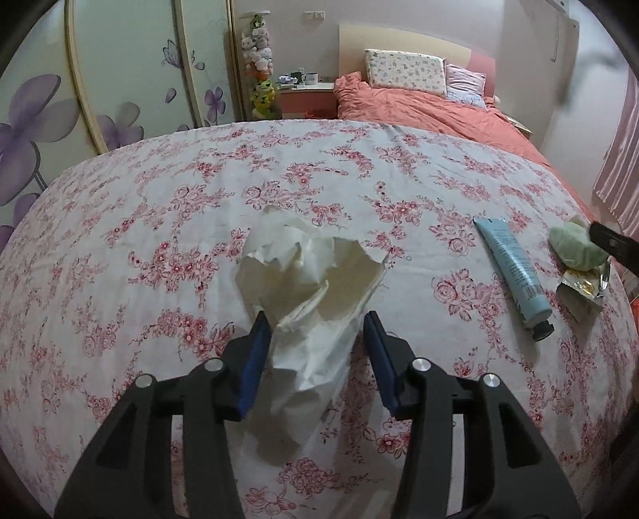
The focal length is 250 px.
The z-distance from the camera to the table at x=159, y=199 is 206mm.
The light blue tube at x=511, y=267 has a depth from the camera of 137mm.
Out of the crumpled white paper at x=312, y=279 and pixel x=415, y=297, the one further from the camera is pixel x=415, y=297.
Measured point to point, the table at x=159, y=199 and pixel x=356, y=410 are 248mm apart.
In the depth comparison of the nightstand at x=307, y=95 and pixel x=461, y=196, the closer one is pixel x=461, y=196.
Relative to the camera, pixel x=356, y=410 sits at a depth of 100mm.
